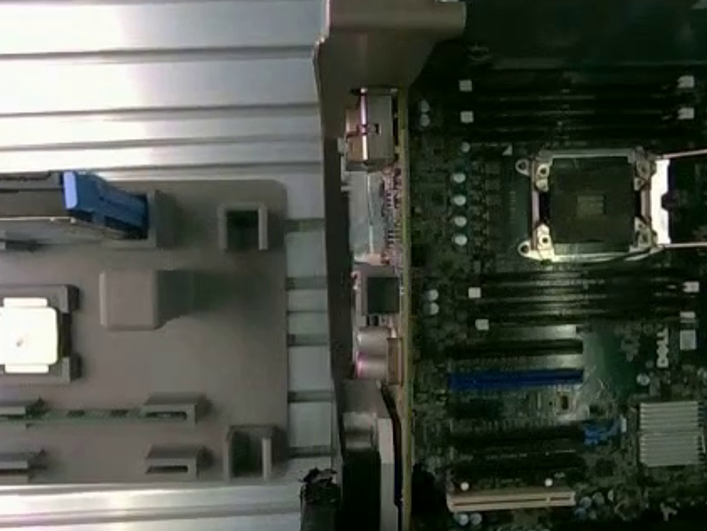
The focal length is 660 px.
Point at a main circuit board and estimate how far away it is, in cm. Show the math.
Pixel: (600, 262)
Edges: (595, 77), (603, 521)
Size in pixels = √((603 - 595)² + (521 - 77)²) = 444 px
Actual size ≈ 30.4 cm
Depth = focal length · actual size / size in pixels = 660 · 30.4 / 444 = 45.2 cm
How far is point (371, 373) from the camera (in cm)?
15.4
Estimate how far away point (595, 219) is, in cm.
44.7
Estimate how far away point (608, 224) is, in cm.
44.7
